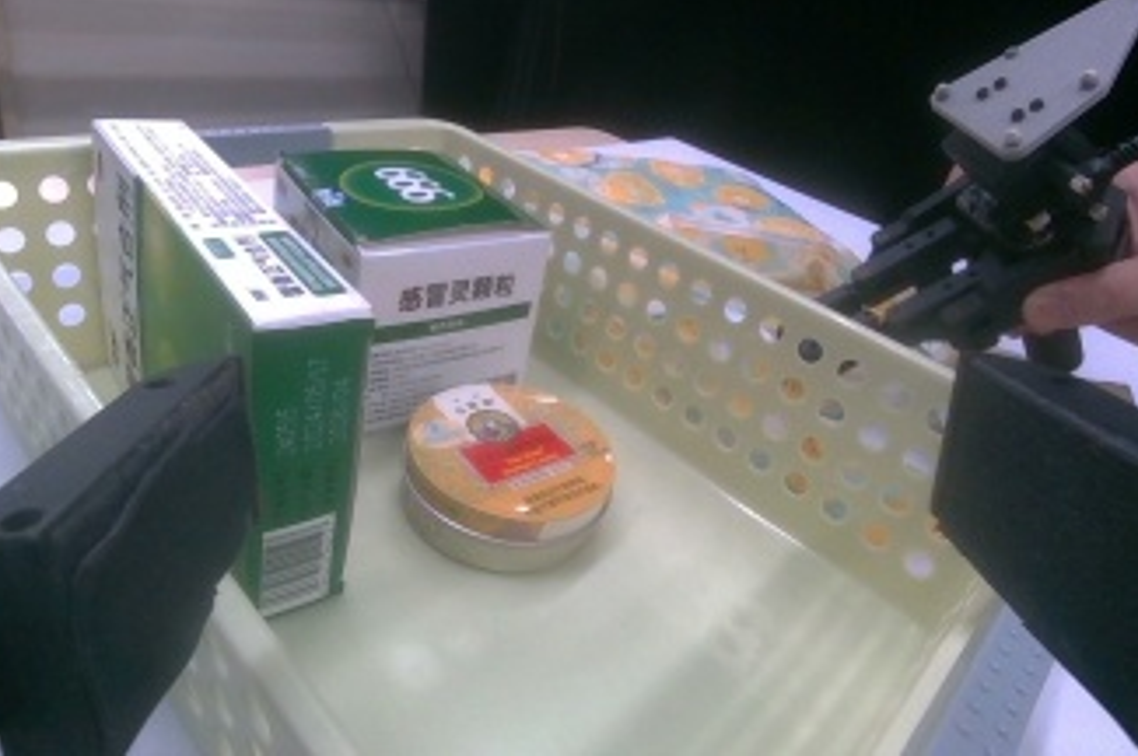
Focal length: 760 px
Q1. From the camera's view, to reach the tall box @ 218,288, which way must the basket @ 765,617 travel horizontally?
(A) left
(B) right
A1. (A)

Q2. Compared with the round tin @ 509,484, which side is the basket @ 765,617 on in the image, left or right?
(A) left
(B) right
A2. (B)

Q3. Determine whether the round tin @ 509,484 is down or up from the basket @ 765,617 in the image.
(A) up
(B) down
A3. (A)

Q4. Would the round tin @ 509,484 turn out narrow enough for fingers spreading to 10 centimeters?
(A) No
(B) Yes
A4. (B)

Q5. To drag the round tin @ 509,484 across to the tall box @ 218,288, does it go up or down in the image?
(A) up
(B) down
A5. (A)

